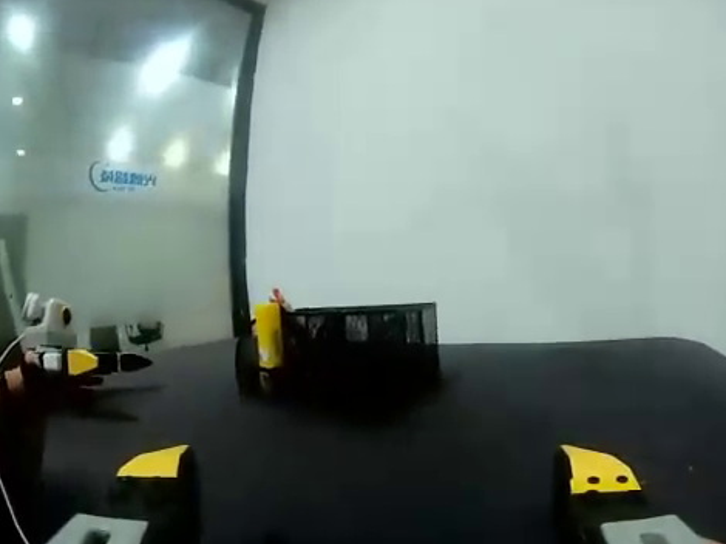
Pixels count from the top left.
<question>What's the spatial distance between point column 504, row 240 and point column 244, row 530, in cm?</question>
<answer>About 62 cm apart.</answer>
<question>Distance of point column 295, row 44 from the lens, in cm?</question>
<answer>Its depth is about 101 cm.</answer>
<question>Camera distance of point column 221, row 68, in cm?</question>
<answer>Close to 107 cm.</answer>
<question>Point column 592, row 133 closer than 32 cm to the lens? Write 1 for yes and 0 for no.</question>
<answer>0</answer>
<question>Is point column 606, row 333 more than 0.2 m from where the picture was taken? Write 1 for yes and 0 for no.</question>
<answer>1</answer>
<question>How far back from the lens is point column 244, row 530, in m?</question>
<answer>Around 0.12 m.</answer>
